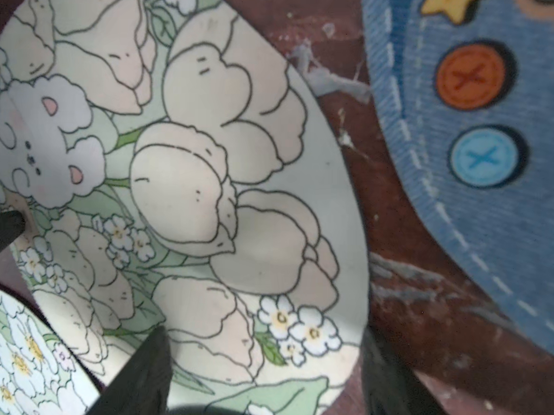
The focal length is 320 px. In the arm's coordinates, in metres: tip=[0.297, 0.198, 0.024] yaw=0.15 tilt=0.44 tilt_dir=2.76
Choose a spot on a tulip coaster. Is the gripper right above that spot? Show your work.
Tulip coaster: at (185, 176)
Spot straight below the gripper: (279, 312)
Gap right in the image ≈ -0.034 m
Gap up in the image ≈ 0.042 m
Image right, in the arm's axes = (cos(yaw), sin(yaw)) = (cos(0.15), sin(0.15)) = (0.989, 0.149)
Image up, in the arm's axes = (-sin(yaw), cos(yaw)) = (-0.149, 0.989)
Move = gap right × image right + gap up × image up = -0.034 × (0.989, 0.149) + 0.042 × (-0.149, 0.989) = (-0.040, 0.036) m
Goal = tip + move = (0.297, 0.198) + (-0.040, 0.036) = (0.257, 0.234) m
Distance to move = √((-0.040)² + 0.036²) = 0.054 m
Lined up (within 0.02 m)? 0.054 ≥ 0.02, so no
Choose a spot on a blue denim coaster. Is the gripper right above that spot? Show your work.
Blue denim coaster: at (551, 128)
Spot straight below the gripper: (279, 312)
Gap right in the image ≈ 0.061 m
Gap up in the image ≈ 0.063 m
Image right, in the arm's axes = (cos(yaw), sin(yaw)) = (cos(0.15), sin(0.15)) = (0.989, 0.149)
Image up, in the arm's axes = (-sin(yaw), cos(yaw)) = (-0.149, 0.989)
Move = gap right × image right + gap up × image up = 0.061 × (0.989, 0.149) + 0.063 × (-0.149, 0.989) = (0.051, 0.071) m
Goal = tip + move = (0.297, 0.198) + (0.051, 0.071) = (0.348, 0.269) m
Distance to move = √(0.051² + 0.071²) = 0.087 m
Lined up (within 0.02 m)? 0.087 ≥ 0.02, so no
